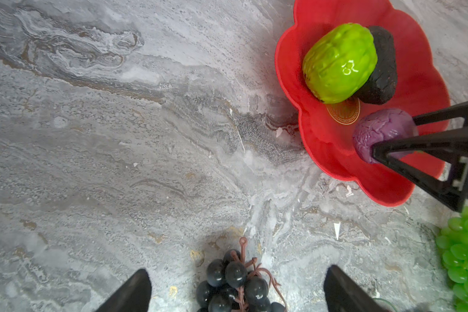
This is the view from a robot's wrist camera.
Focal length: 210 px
**Which edge of the photo, right or left, is the red petalled fruit bowl seen at [327, 5] nearer to?**
right

**With a dark bar growing down from the image's top, would the bumpy lime-green ball seen at [339, 64] stay uncovered longer than the purple-pink wrinkled ball seen at [390, 123]?**
no

**Which direction of camera yaw, right or left, would bring the purple-pink wrinkled ball seen at [390, 123] closer to the middle of the image?**
right

